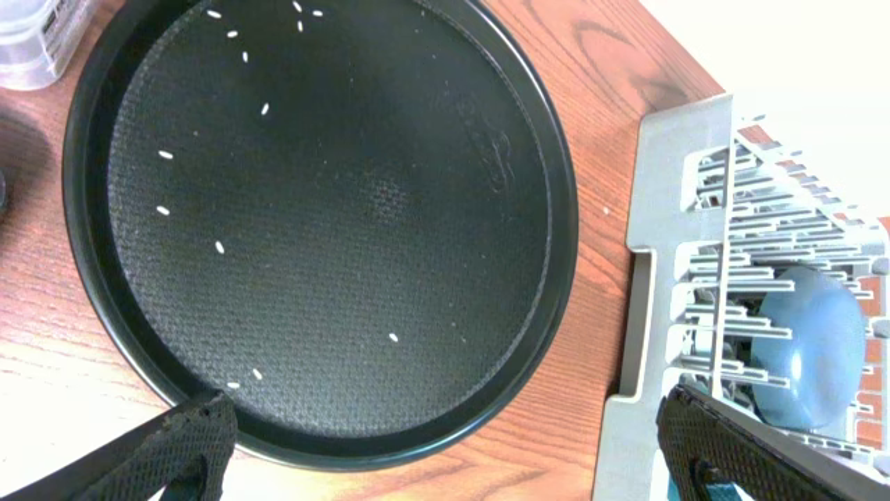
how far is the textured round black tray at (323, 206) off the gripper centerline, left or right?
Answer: Roughly 8.3 cm to the left.
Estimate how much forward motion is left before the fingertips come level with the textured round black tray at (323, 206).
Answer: About 21.2 cm along the axis.
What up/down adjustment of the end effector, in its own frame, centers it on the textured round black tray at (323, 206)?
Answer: It's 3.3 cm down.
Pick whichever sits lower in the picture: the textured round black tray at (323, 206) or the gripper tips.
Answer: In the picture, the gripper tips appear lower than the textured round black tray at (323, 206).
